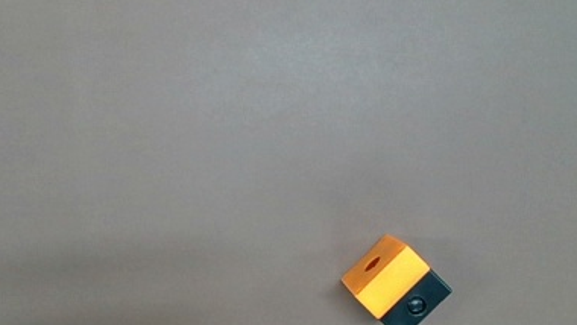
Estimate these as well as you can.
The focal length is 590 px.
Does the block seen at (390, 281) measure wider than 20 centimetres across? no
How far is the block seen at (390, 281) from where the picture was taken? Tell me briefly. The block seen at (390, 281) is at a depth of 56.8 centimetres.
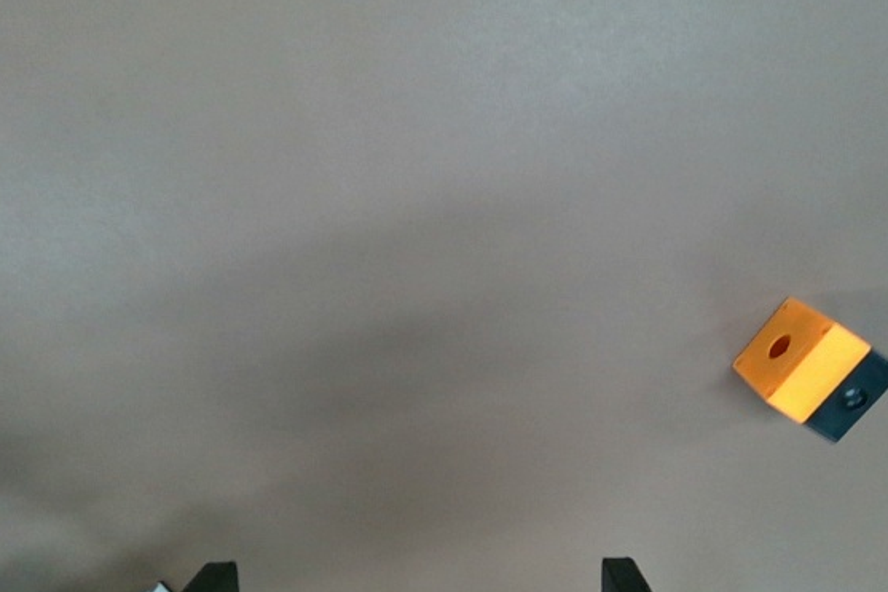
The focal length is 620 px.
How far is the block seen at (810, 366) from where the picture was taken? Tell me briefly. The block seen at (810, 366) is at a depth of 43.6 centimetres.
